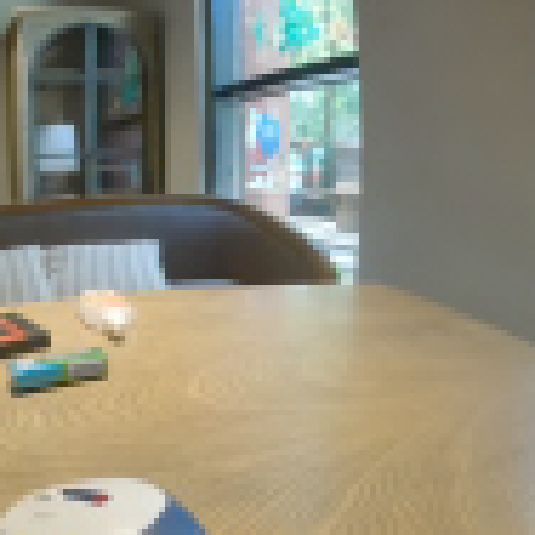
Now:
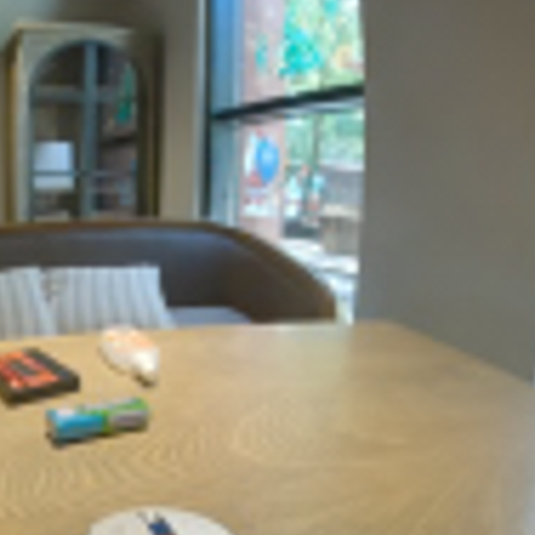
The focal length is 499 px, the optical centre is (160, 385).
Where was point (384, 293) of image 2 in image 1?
[385, 263]
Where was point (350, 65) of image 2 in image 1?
[344, 36]
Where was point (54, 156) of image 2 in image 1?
[58, 139]
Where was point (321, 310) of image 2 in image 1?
[319, 277]
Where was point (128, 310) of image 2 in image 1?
[126, 283]
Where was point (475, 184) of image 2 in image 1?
[471, 149]
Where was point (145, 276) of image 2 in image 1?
[145, 250]
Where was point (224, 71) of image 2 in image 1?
[224, 48]
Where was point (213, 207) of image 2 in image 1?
[218, 184]
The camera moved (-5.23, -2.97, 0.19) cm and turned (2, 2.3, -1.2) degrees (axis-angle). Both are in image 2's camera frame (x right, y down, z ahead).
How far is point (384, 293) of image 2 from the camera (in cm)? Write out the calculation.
In image 1: (385, 263)
Lens distortion: too large to triangulate
Depth by eye: about 136.9 cm
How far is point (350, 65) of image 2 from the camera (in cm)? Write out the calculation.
In image 1: (344, 36)
Lens distortion: too large to triangulate
Depth by eye: about 148.7 cm
